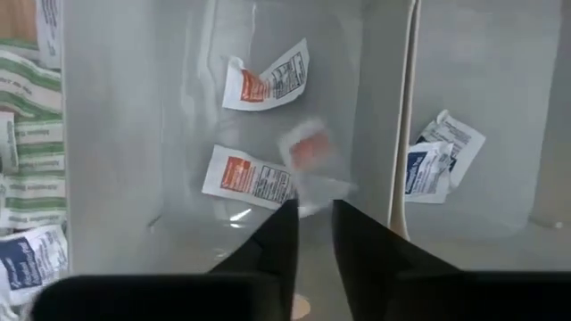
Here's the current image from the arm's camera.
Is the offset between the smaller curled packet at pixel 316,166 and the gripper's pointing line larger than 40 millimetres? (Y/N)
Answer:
N.
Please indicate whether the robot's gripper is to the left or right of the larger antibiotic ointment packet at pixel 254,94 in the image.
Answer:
right
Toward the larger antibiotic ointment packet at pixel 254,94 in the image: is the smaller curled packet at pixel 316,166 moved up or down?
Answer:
up
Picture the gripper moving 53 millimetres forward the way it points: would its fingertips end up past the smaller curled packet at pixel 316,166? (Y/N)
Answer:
N.
